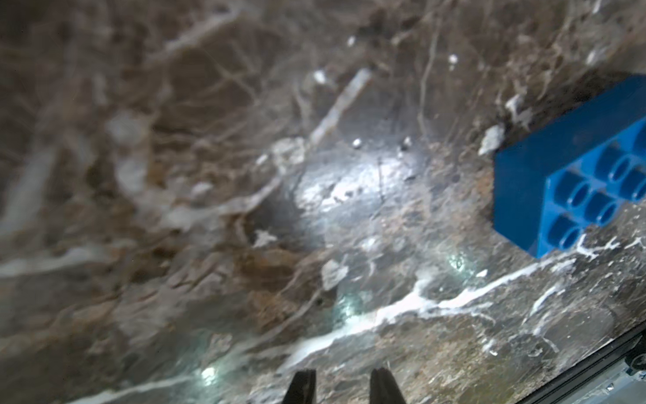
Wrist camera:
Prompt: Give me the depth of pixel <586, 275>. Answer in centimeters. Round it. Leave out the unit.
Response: 16

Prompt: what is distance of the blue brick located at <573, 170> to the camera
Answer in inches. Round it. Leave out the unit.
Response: 3

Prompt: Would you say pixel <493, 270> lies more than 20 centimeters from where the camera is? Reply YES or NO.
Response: NO

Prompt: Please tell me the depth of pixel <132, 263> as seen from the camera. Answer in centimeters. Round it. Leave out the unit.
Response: 7

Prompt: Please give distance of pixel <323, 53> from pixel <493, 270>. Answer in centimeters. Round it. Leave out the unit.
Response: 11

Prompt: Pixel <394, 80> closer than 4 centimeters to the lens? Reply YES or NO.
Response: NO

